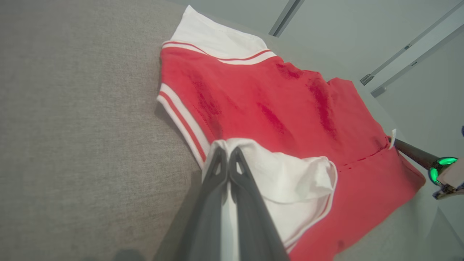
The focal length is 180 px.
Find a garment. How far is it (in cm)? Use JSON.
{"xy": [237, 94], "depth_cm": 17.3}
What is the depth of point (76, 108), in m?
0.114
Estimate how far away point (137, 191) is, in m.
0.107
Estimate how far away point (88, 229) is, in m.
0.089
